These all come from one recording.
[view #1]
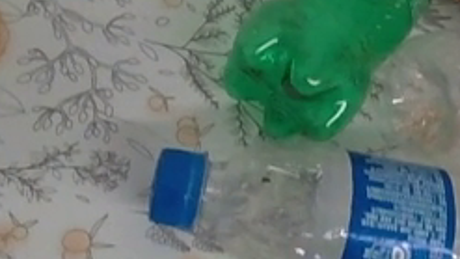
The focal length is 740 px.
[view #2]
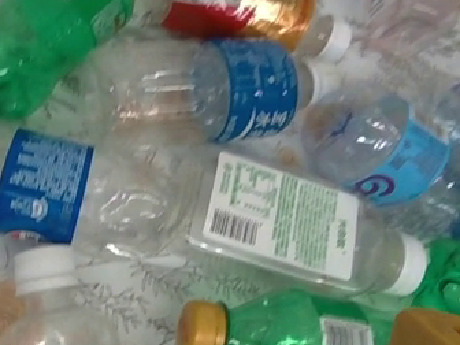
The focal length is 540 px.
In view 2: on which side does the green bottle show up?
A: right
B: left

B

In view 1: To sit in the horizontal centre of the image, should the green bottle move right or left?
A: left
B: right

A

